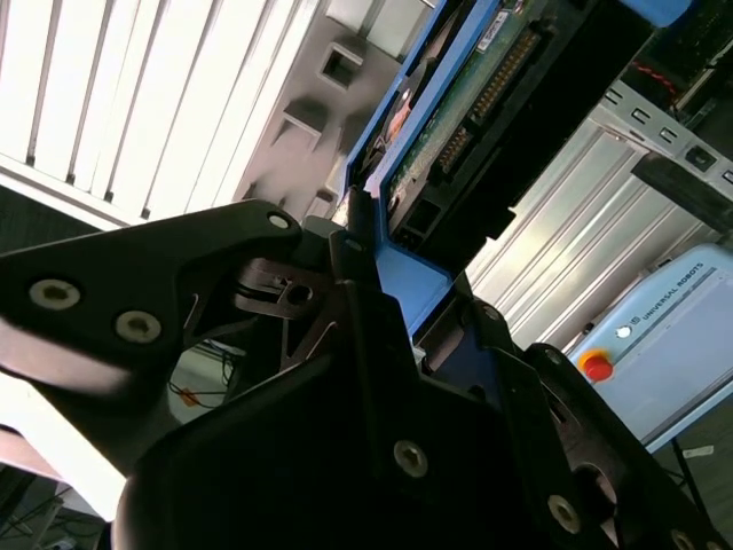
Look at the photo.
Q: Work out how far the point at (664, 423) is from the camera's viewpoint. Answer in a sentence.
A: Measured from the camera, the point at (664, 423) is 60.2 cm away.
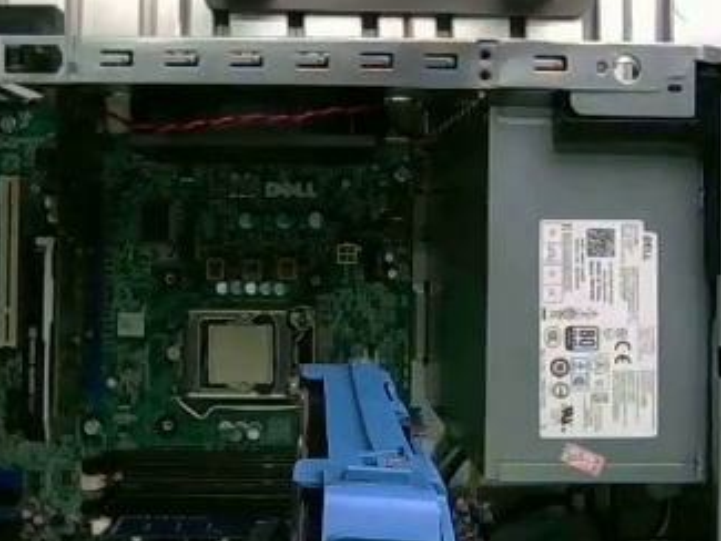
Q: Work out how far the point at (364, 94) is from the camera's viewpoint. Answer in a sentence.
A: Measured from the camera, the point at (364, 94) is 30.8 cm away.
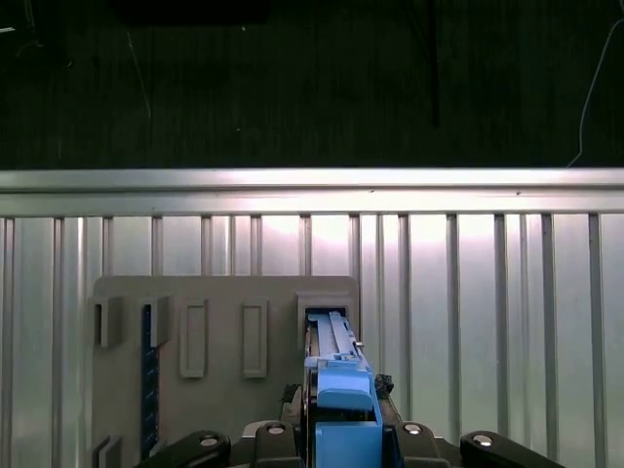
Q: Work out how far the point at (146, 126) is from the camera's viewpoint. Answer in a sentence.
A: Measured from the camera, the point at (146, 126) is 111.2 cm away.
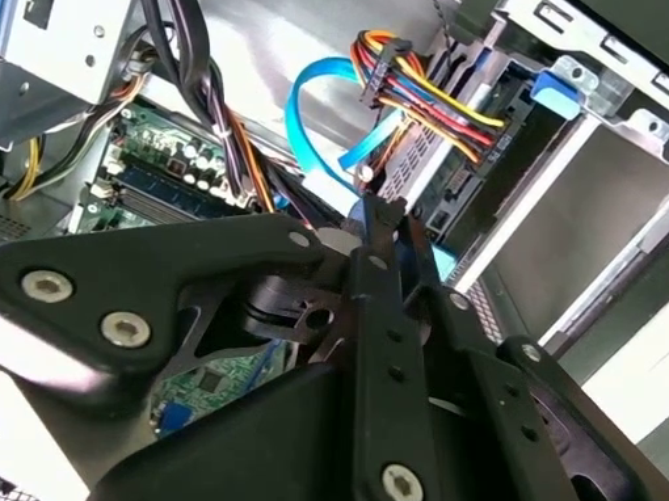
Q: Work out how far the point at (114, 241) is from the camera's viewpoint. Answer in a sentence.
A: Measured from the camera, the point at (114, 241) is 8.4 cm away.
